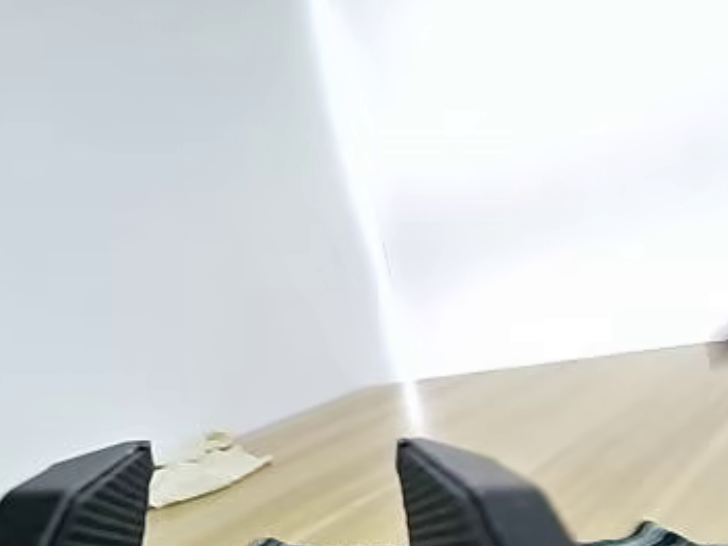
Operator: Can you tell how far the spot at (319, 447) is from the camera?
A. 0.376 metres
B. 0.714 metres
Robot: B. 0.714 metres
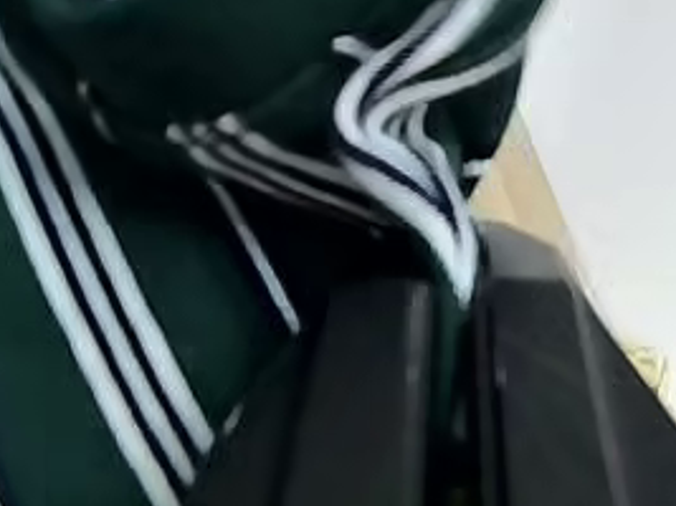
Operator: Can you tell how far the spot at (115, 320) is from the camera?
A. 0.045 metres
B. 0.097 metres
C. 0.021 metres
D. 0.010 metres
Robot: B. 0.097 metres
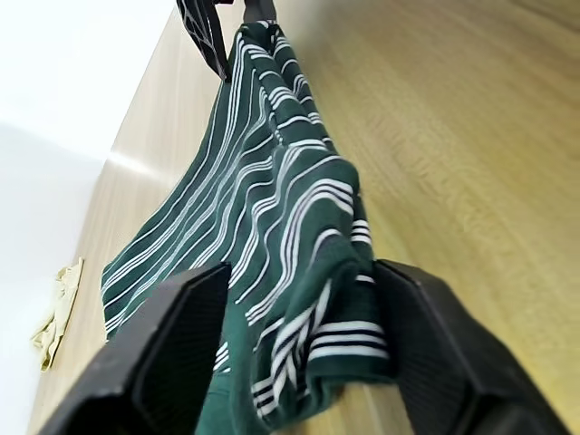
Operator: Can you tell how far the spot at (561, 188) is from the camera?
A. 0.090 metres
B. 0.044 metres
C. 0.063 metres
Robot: A. 0.090 metres
